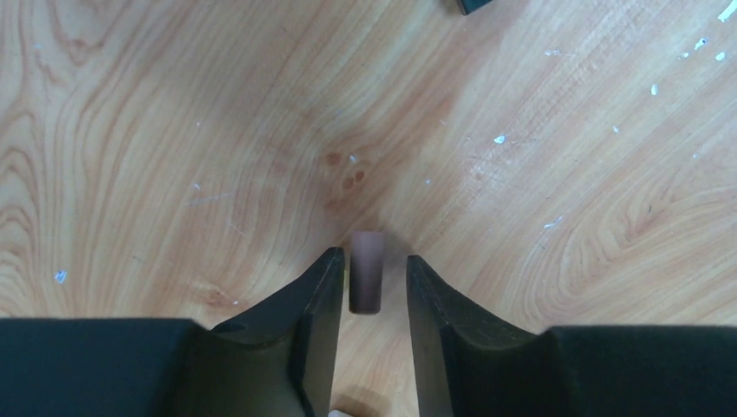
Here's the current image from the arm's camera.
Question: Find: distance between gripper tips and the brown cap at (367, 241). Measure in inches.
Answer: 0.4

